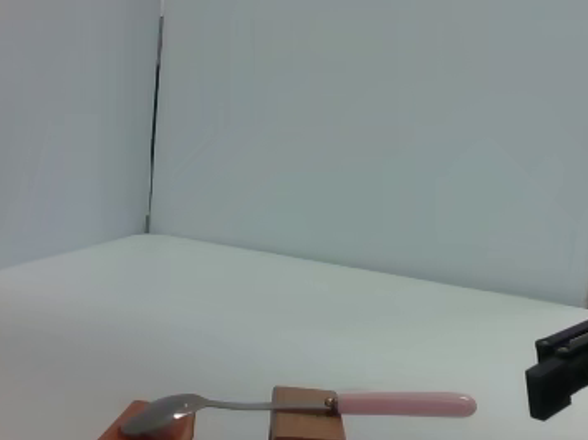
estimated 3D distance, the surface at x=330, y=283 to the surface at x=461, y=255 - 127 millimeters
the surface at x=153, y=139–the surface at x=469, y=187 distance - 310 millimeters
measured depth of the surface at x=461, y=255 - 881 millimeters
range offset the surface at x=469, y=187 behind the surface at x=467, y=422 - 334 millimeters
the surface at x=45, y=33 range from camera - 779 millimeters
